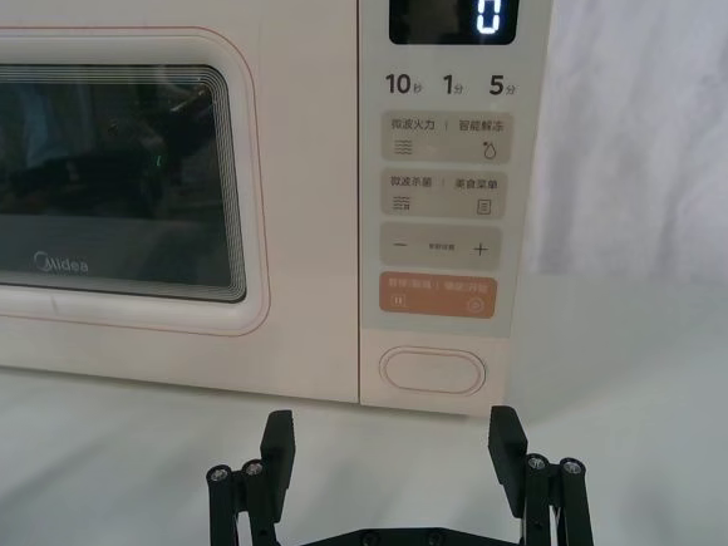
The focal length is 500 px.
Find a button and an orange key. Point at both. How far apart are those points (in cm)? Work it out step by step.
Button: pixel (432, 370), depth ≈ 27.0 cm
Orange key: pixel (438, 295), depth ≈ 25.2 cm
Gap in the image plane ≈ 4.3 cm
Depth gap = 27.0 - 25.2 = 1.8 cm
Distance = √(gap in the image plane² + depth gap²) = √(4.3² + 1.8²) = 4.7 cm
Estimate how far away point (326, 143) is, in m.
0.231
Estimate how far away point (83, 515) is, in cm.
23.1
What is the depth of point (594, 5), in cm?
46.3
